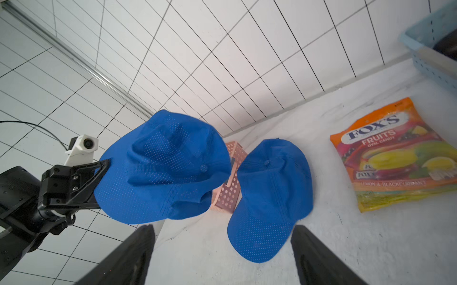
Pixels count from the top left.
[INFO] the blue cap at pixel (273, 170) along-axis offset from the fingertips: 21.5 cm
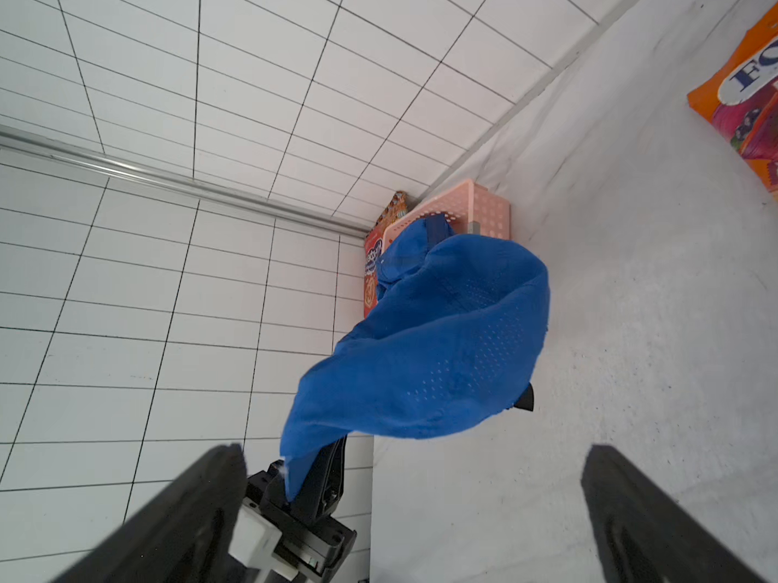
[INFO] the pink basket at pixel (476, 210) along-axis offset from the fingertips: 41.0 cm
